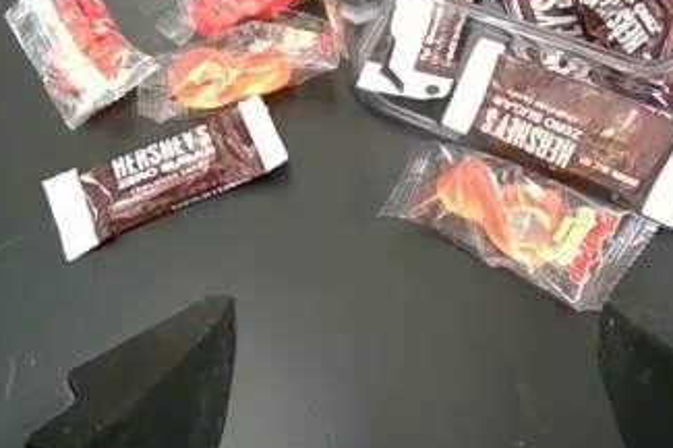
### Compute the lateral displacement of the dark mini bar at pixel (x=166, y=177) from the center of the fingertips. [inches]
2.9 inches left.

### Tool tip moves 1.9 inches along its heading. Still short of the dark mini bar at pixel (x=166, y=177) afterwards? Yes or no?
Yes.

